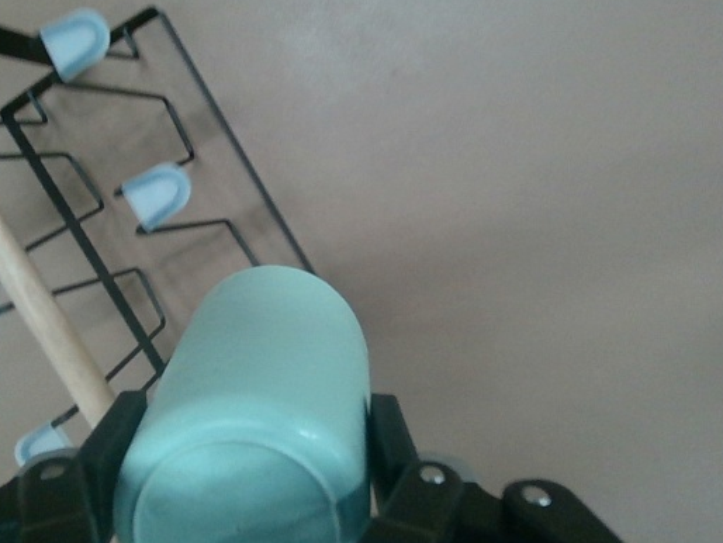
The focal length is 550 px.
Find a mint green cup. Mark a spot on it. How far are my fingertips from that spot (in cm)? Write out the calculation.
Where the fingertips would meet: pixel (261, 418), depth: about 16.4 cm
Mint green cup: pixel (245, 463), depth: about 11.0 cm
Ahead = object depth - fingertip depth = 11.0 - 16.4 = -5.4 cm
Right of the fingertips: about 0.0 cm
Down from the fingertips: about -1.0 cm
Straight-line distance = sqrt(ahead^2 + right^2 + down^2) = sqrt((-5.4)^2 + 0.0^2 + (-1.0)^2) = 5.5 cm
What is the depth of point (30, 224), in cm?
38.6
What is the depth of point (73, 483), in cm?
10.9
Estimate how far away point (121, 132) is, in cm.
36.7
